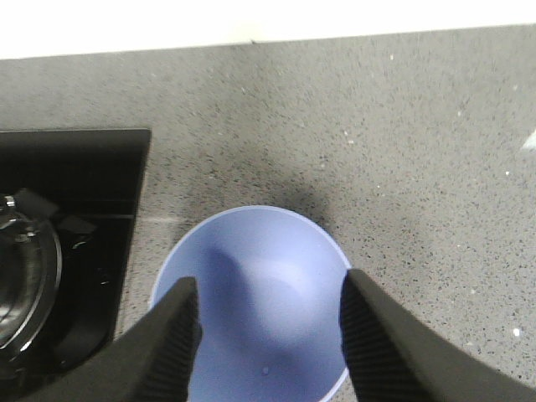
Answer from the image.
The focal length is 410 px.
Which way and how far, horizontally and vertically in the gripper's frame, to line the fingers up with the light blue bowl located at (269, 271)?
0.1 cm to the right, then 11.7 cm down.
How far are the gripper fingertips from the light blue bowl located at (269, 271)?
23.7 cm.
